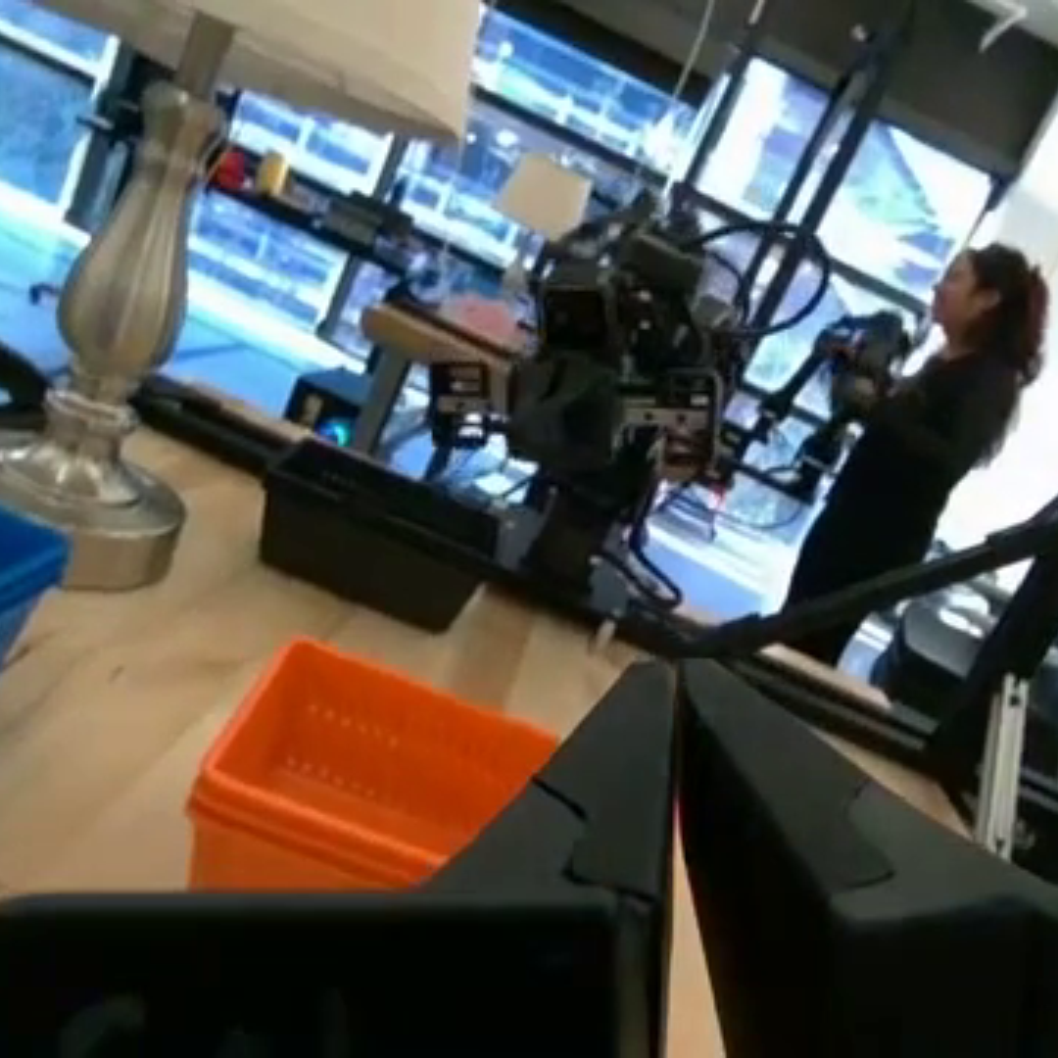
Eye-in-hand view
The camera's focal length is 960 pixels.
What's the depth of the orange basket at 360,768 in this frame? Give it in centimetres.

about 38.8 centimetres

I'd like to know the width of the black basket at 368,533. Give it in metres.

about 0.149 metres

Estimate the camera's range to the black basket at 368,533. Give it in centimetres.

about 60.9 centimetres

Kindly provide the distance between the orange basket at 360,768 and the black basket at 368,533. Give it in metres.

about 0.245 metres

